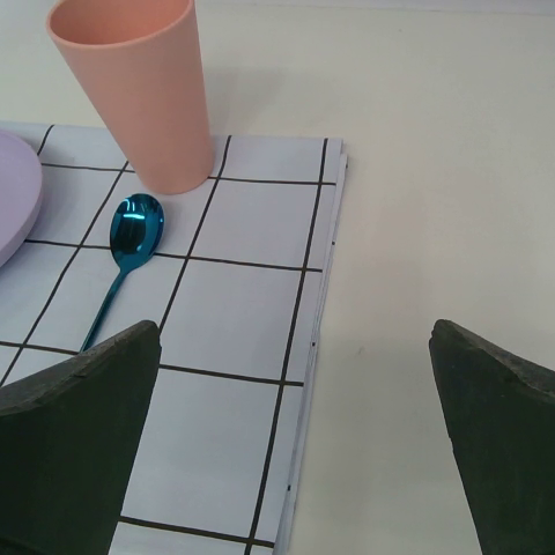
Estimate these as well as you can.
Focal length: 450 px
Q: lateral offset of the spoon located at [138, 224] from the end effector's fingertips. 10.7 centimetres to the left.
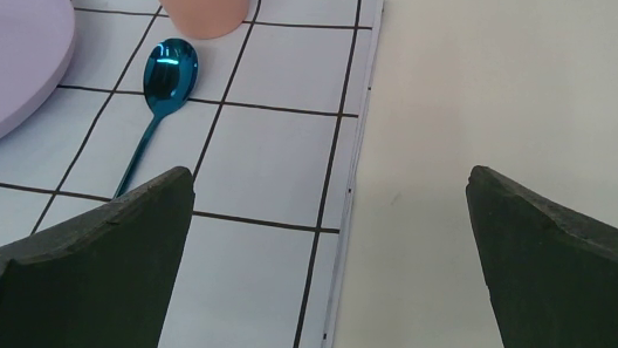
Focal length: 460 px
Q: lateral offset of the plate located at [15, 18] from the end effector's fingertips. 25.9 centimetres to the left.
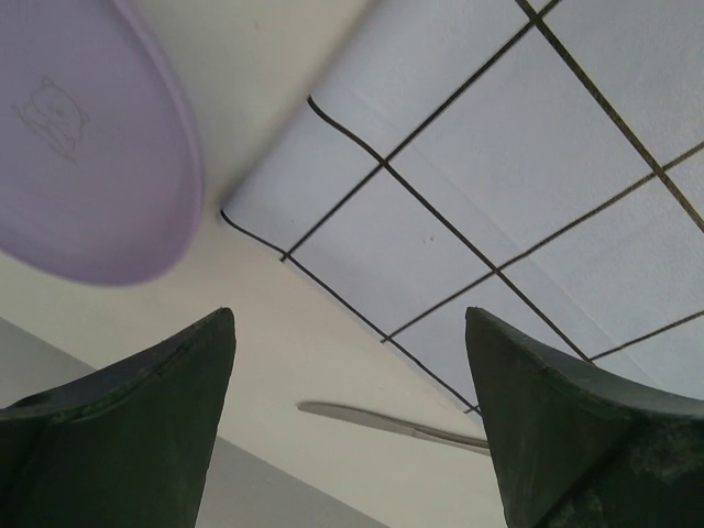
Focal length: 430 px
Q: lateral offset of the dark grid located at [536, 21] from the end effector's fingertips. 7.1 centimetres to the right.
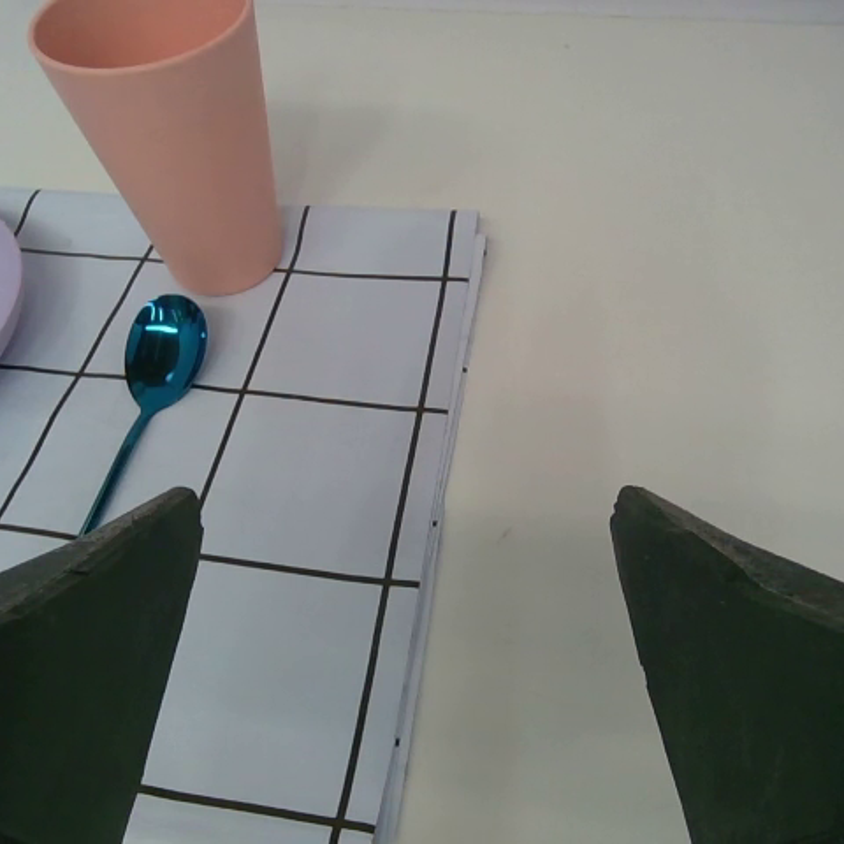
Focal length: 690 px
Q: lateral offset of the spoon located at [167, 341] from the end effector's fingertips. 10.7 centimetres to the left.
